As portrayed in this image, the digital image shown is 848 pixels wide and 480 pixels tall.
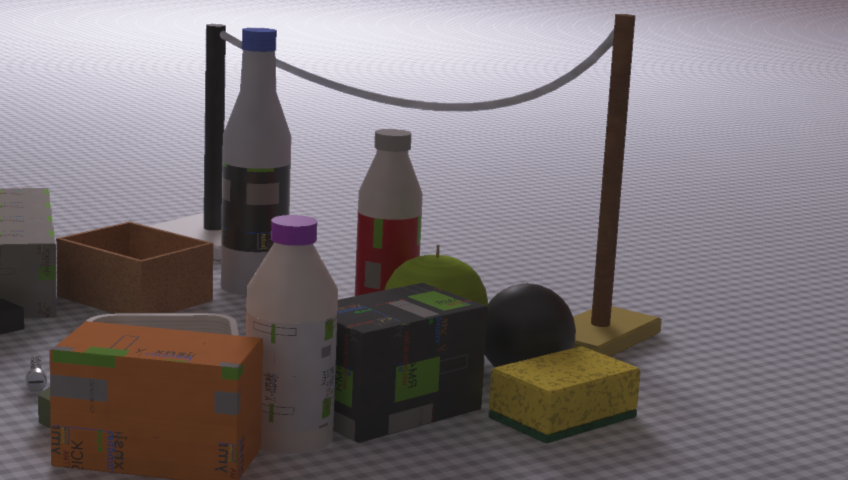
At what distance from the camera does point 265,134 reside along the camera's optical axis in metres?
1.331

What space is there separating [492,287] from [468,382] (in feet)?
1.075

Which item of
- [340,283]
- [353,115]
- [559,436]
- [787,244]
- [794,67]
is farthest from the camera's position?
[794,67]

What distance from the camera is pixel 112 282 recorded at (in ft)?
4.229

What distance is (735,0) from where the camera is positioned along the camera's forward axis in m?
4.254

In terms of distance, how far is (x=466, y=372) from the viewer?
43.32 inches

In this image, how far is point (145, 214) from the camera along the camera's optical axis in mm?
1627

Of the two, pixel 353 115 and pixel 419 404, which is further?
pixel 353 115

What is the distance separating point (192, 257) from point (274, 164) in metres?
0.108

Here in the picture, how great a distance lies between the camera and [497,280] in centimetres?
144.8

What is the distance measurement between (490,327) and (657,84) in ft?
5.263

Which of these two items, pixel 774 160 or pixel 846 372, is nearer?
pixel 846 372

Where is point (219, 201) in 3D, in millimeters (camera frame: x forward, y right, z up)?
(1512, -200, 38)

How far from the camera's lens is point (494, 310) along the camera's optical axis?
116.1 centimetres

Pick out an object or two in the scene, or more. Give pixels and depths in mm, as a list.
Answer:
- bolt (36, 375): 1108 mm

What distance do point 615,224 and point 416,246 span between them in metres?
0.163

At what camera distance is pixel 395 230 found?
4.110ft

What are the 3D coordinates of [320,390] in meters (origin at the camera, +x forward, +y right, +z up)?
(1.022, -0.068, -0.100)
